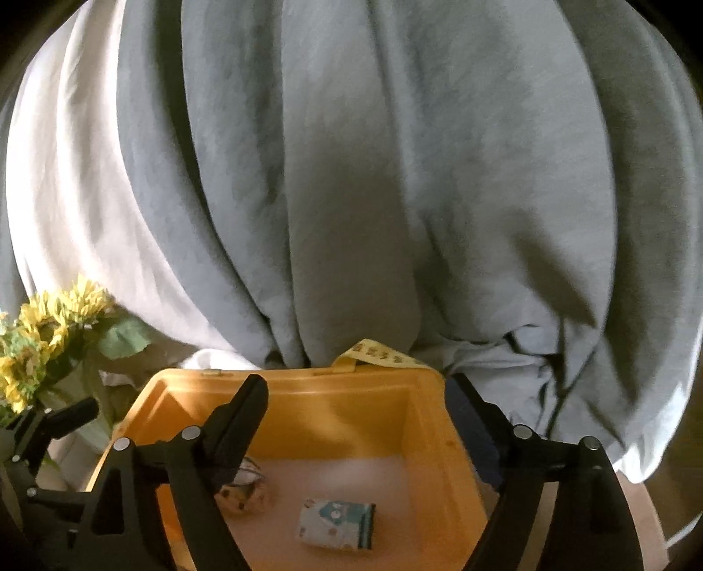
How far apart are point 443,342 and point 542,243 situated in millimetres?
202

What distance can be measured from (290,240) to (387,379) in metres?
0.153

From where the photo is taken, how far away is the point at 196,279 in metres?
0.265

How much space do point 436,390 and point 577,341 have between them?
0.546 feet

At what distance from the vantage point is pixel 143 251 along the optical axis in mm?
304

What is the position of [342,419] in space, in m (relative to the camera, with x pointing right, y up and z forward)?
(-0.015, -0.115, 0.246)

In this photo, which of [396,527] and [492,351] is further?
[492,351]

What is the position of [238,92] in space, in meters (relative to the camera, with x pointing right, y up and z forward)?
(-0.111, 0.196, 0.179)

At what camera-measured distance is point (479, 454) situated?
2.86 inches

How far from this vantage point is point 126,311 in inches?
11.78

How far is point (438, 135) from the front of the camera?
0.666 ft

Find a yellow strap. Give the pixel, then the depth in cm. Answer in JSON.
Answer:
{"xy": [377, 354], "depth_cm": 22.5}

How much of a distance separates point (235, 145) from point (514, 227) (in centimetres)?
25.4

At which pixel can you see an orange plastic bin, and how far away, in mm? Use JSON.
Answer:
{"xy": [334, 409], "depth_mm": 240}

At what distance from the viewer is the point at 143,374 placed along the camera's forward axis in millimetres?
391

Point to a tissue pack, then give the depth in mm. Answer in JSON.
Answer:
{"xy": [338, 523], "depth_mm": 183}

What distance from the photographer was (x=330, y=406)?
23.9 centimetres

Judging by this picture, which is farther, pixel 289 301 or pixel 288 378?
pixel 289 301

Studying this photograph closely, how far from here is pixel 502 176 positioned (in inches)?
6.58

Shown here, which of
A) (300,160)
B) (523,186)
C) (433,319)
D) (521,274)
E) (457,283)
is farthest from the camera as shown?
(433,319)
